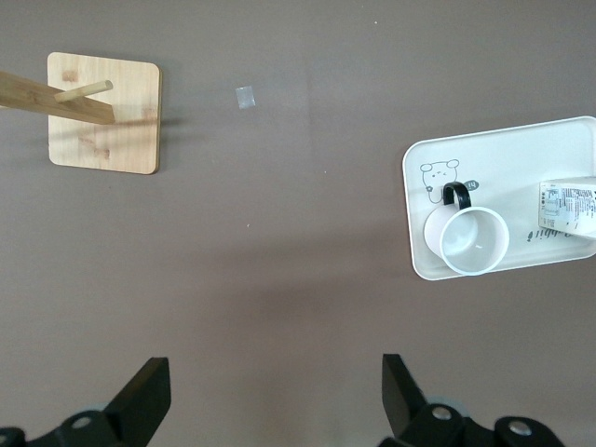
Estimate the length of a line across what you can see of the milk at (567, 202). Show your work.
Actual size ≈ 7.8 cm
Edges: (567, 179), (567, 234)
Size in the image = 234 - 179 = 55 px
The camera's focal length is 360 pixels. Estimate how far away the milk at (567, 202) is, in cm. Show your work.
Depth = focal length * actual size / size in the image = 360 * 7.8 / 55 = 51.1 cm
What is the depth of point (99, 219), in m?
0.56
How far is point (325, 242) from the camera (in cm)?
56.8
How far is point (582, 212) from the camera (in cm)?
48.4
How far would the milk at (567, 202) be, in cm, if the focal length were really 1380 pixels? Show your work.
Depth = focal length * actual size / size in the image = 1380 * 7.8 / 55 = 195.7 cm
